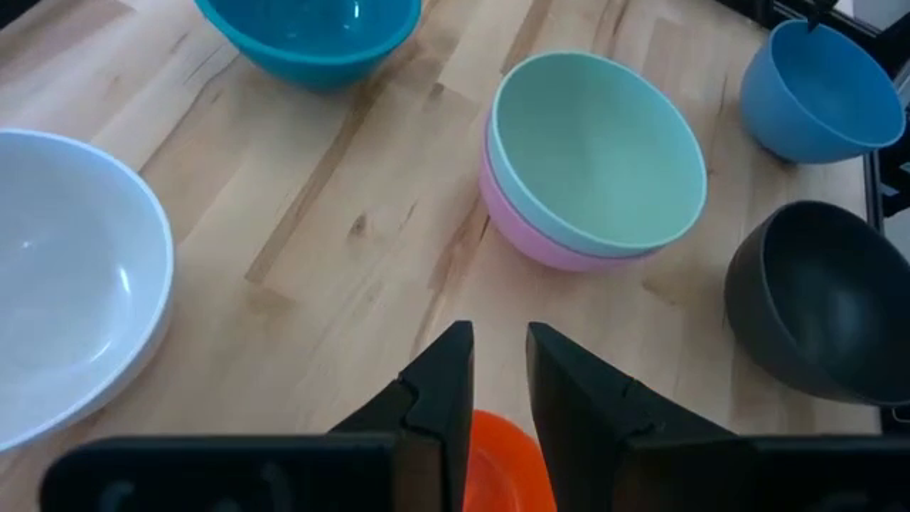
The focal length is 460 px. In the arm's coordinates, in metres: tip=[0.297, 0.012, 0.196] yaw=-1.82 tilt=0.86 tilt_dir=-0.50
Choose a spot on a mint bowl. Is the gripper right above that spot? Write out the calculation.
Mint bowl: at (597, 148)
Spot straight below the gripper: (388, 435)
Gap right in the picture ≈ 0.139 m
Gap up in the picture ≈ 0.204 m
Picture right, in the arm's axes = (cos(yaw), sin(yaw)) = (cos(-1.82), sin(-1.82)) = (-0.247, -0.969)
Picture up, in the arm's axes = (-sin(yaw), cos(yaw)) = (0.969, -0.247)
Move = gap right × picture right + gap up × picture up = 0.139 × (-0.247, -0.969) + 0.204 × (0.969, -0.247) = (0.163, -0.185) m
Goal = tip + move = (0.297, 0.012) + (0.163, -0.185) = (0.460, -0.173) m
Distance to move = √(0.163² + (-0.185)²) = 0.247 m
Lined up (within 0.02 m)? 0.247 ≥ 0.02, so no
